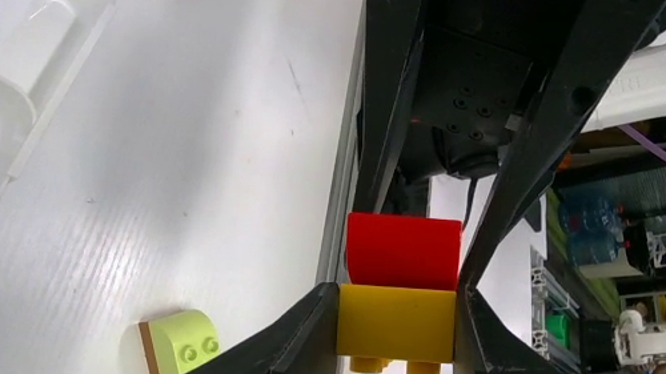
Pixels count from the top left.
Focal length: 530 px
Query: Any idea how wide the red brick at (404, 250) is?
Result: About 2.0 centimetres.
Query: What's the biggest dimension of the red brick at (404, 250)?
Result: About 3.1 centimetres.
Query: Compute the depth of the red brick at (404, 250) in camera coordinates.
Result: About 14.5 centimetres.
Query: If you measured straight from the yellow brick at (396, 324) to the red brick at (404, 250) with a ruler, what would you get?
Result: About 2.0 centimetres.
